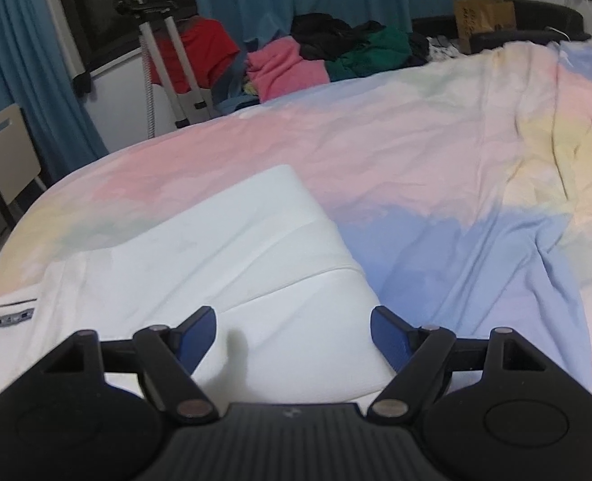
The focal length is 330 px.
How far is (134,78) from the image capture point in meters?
1.477

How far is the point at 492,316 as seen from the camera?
212 millimetres

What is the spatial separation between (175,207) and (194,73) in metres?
1.031

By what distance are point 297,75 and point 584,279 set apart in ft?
4.098

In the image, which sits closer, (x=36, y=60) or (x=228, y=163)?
(x=228, y=163)

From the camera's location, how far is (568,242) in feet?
0.750

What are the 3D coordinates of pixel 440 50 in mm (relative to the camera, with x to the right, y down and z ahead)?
(628, -824, 1197)

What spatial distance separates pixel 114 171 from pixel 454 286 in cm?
60.7

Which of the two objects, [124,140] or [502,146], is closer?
[502,146]

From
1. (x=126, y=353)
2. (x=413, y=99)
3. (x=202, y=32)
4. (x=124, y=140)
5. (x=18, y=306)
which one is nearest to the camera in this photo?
(x=126, y=353)

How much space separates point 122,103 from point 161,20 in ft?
2.311

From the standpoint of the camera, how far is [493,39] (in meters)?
0.831

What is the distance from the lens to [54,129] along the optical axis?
4.671ft

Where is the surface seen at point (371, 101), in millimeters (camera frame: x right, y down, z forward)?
(128, -236, 529)

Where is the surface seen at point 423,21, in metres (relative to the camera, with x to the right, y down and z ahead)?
(0.649, -1.113, 1.361)

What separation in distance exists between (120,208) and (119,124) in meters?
1.469

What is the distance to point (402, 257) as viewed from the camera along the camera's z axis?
277 millimetres

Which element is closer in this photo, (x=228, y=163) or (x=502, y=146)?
(x=502, y=146)

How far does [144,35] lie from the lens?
91.5 centimetres

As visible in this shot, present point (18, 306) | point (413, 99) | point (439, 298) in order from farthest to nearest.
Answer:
point (413, 99), point (18, 306), point (439, 298)

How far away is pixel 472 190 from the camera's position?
313mm

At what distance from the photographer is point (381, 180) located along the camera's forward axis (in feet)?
1.172

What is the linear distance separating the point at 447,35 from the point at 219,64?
1.153 meters
